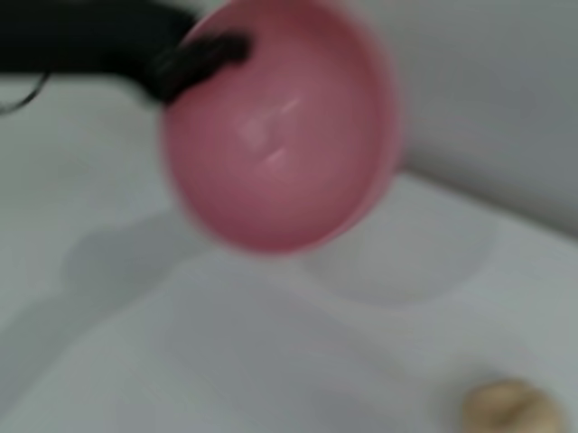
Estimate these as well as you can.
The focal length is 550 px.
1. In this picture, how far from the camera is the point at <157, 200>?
~51.2 centimetres
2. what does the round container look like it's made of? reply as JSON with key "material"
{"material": "plastic"}
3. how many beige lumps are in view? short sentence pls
There is one beige lump in view.
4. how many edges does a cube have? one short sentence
A cube has 12 edges.
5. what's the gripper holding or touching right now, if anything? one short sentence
It's holding a pink bowl by its rim.
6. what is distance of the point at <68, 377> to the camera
~41.7 centimetres
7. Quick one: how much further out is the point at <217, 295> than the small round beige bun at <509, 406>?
~11.9 centimetres
